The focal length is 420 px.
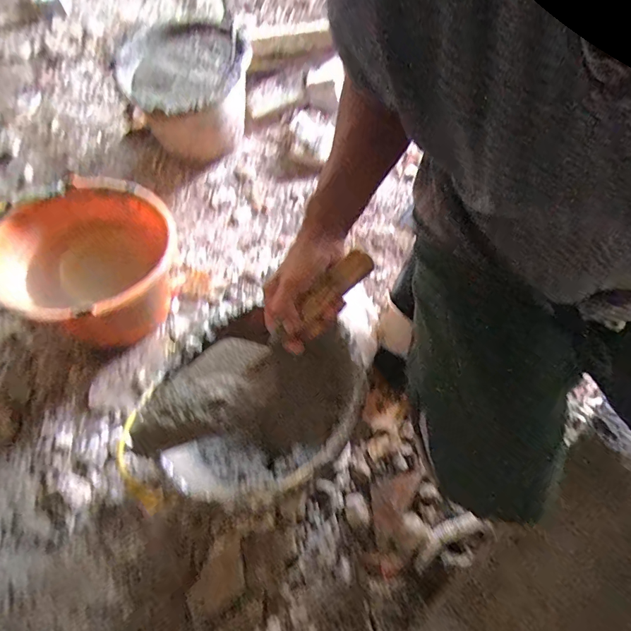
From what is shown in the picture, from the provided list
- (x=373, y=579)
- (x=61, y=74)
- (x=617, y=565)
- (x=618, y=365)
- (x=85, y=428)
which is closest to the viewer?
(x=618, y=365)

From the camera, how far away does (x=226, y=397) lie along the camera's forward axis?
0.435 metres

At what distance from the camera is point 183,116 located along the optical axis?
808 millimetres

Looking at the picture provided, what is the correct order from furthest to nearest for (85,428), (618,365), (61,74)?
(61,74)
(85,428)
(618,365)

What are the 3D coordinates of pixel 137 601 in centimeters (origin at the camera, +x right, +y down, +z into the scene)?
(-26.0, 41.9, 62.3)

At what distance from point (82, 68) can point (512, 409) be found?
4.383 ft

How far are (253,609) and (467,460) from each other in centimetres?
38.9

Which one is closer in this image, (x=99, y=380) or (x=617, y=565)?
(x=617, y=565)

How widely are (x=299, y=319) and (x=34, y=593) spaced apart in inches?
24.67

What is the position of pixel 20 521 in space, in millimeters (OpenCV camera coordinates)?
(-471, 329, 679)

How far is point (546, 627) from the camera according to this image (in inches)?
21.35

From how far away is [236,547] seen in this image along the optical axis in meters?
0.644

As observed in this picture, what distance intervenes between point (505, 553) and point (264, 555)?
34.6cm

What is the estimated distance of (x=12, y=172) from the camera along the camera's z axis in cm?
103.1

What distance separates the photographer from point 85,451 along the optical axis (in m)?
0.710

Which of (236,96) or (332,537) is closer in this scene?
(332,537)

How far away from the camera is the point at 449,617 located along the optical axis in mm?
561

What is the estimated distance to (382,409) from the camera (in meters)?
0.729

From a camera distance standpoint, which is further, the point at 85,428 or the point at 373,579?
the point at 85,428

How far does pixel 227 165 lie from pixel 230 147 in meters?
0.044

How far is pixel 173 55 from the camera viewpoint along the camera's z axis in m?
0.884

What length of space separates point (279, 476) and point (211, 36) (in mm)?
878

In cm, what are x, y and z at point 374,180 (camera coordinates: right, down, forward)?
(6.2, -14.2, 44.5)
